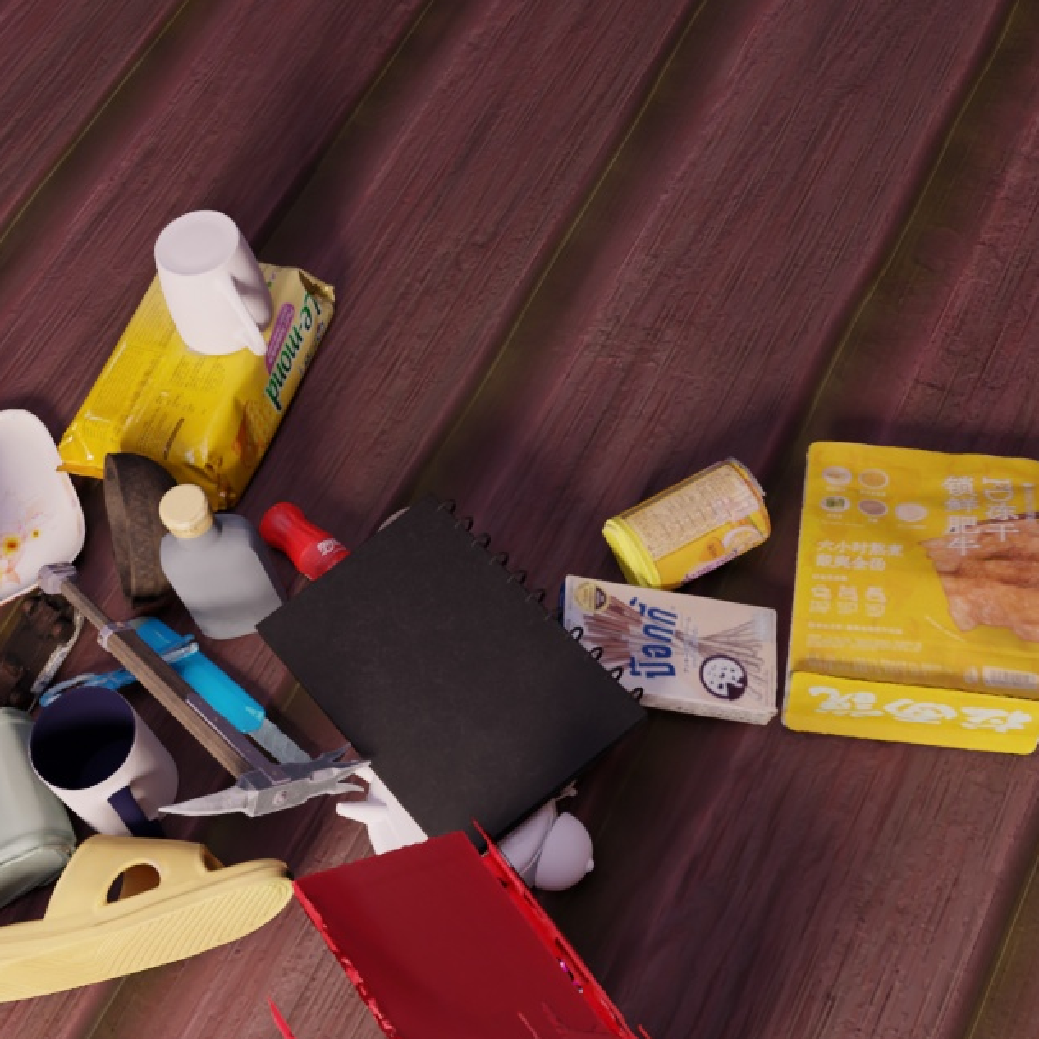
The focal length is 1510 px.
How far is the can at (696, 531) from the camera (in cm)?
108.2
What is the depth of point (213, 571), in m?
1.077
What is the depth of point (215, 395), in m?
1.218
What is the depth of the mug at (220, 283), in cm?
118.4
